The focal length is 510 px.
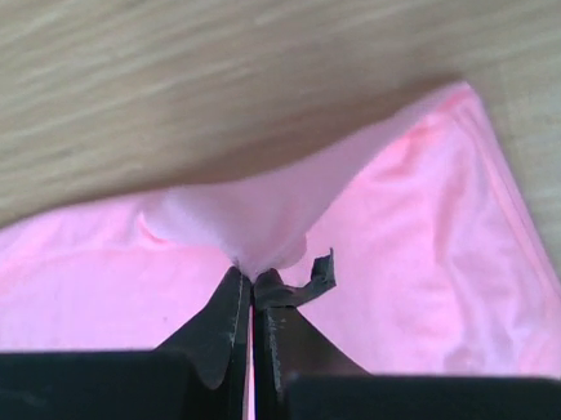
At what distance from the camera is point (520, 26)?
23.7 cm

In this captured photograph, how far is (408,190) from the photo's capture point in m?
0.271

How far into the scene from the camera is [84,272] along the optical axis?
0.369 m

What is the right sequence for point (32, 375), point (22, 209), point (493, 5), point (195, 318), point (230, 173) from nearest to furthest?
point (32, 375) → point (195, 318) → point (493, 5) → point (230, 173) → point (22, 209)

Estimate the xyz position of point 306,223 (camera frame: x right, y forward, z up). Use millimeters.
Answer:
(15, 293, -8)

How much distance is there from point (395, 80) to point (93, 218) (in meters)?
0.220

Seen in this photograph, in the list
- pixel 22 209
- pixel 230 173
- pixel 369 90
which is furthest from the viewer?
pixel 22 209

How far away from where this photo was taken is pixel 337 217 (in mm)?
289

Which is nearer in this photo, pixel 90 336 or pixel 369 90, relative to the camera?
pixel 369 90

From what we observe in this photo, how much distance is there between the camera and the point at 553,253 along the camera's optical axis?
26.0 cm

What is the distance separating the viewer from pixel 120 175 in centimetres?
33.4

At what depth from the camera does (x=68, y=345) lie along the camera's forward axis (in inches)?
15.52

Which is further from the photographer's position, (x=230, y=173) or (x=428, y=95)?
(x=230, y=173)

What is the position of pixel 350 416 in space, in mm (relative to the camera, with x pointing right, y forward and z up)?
(4, 32, -13)

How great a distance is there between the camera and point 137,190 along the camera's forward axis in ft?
1.091

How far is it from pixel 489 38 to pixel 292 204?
5.16 inches

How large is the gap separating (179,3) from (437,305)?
8.89 inches

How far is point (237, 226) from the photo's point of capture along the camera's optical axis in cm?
30.7

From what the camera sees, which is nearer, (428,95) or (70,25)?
(428,95)

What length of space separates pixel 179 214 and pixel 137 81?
0.283 feet

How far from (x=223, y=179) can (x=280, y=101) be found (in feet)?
0.198

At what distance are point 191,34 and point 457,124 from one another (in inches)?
6.11

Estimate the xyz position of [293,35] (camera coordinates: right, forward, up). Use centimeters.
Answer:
(0.7, 27.2, 9.4)
